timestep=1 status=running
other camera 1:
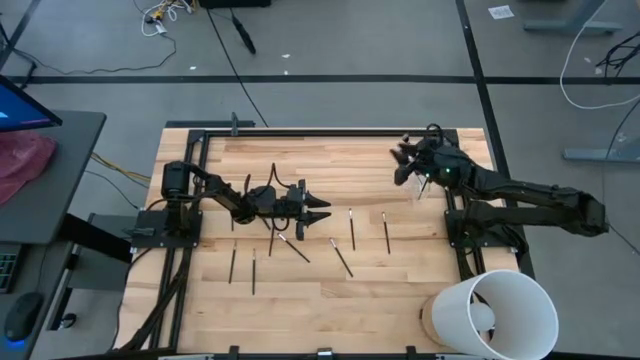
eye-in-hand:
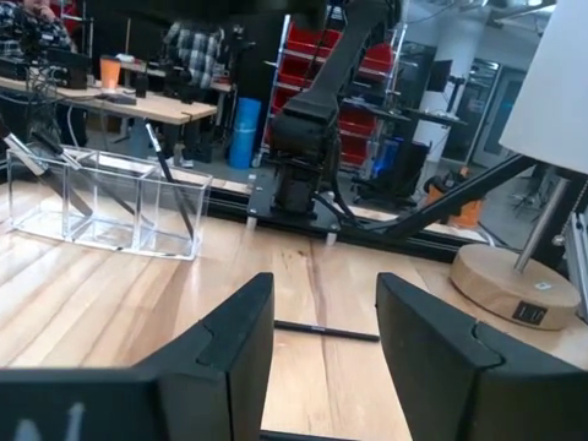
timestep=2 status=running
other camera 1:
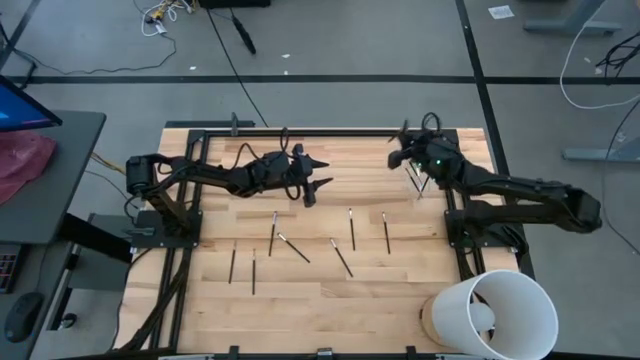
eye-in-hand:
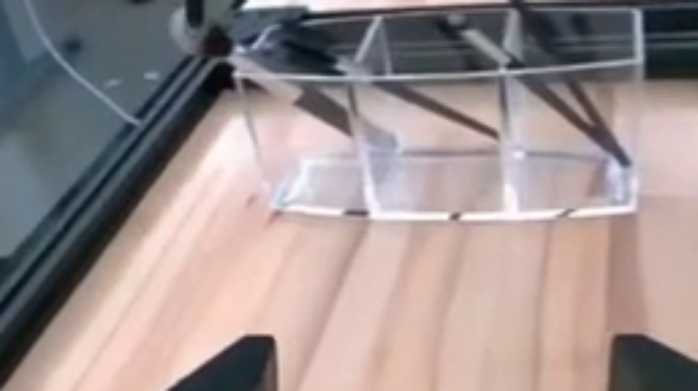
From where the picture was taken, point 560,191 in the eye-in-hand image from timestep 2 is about 0.412 meters away.
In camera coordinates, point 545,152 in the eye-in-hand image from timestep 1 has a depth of 0.386 meters.
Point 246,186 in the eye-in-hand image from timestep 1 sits 0.675 meters from the camera.
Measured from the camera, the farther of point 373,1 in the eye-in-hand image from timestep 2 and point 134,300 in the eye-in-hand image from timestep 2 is point 373,1 in the eye-in-hand image from timestep 2.
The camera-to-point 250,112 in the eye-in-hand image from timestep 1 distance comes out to 3.568 meters.
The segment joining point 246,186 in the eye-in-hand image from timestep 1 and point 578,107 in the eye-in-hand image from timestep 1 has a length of 0.465 meters.
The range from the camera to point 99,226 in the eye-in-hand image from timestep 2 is 0.454 meters.
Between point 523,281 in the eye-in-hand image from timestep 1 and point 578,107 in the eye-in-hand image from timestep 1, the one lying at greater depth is point 523,281 in the eye-in-hand image from timestep 1.
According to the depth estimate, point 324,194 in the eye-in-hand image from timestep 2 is 0.454 meters from the camera.
